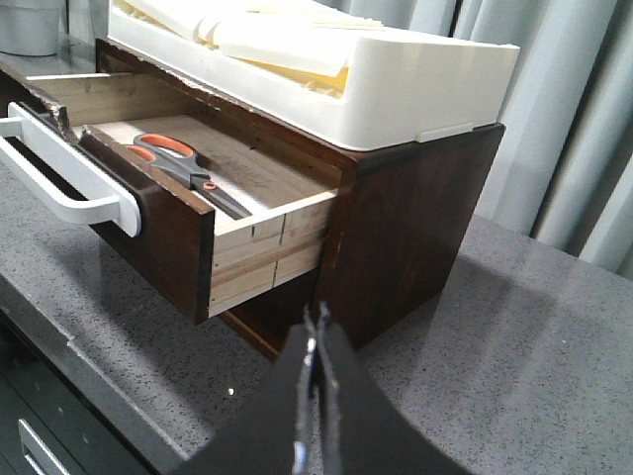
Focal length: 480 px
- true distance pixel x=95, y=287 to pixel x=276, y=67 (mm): 287
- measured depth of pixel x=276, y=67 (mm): 357
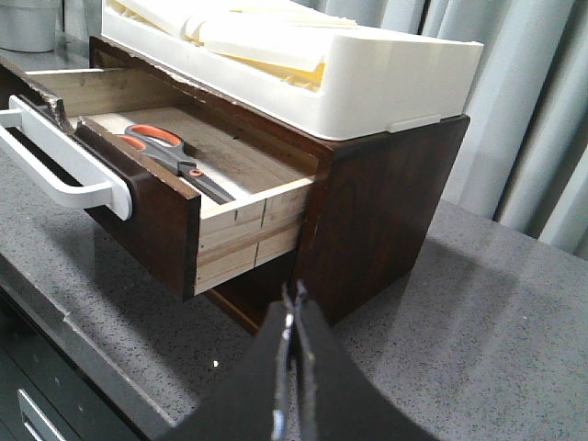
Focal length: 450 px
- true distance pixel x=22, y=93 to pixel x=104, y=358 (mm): 231
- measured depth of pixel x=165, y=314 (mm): 440
